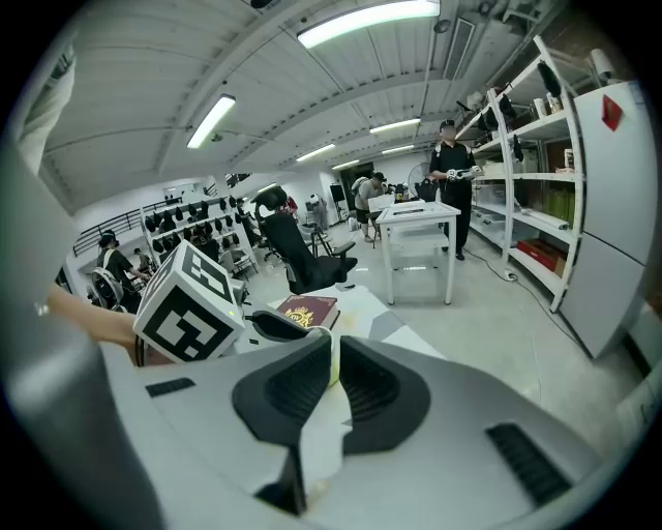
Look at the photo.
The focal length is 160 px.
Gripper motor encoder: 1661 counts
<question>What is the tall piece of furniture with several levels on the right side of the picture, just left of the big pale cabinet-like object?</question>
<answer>A white shelving unit</answer>
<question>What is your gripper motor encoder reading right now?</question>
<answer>1661 counts</answer>
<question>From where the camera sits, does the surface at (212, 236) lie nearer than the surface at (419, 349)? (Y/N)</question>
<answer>N</answer>
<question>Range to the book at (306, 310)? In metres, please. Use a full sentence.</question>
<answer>From the viewpoint of this photo, the book at (306, 310) is 0.35 m away.</answer>
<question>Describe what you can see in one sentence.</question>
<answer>A fisheye view past a gripper shows a bright workshop-like room with people, an office chair, a white table, shelves, and a hand-held white cube with black marker patterns.</answer>
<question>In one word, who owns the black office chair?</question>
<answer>Unknown</answer>
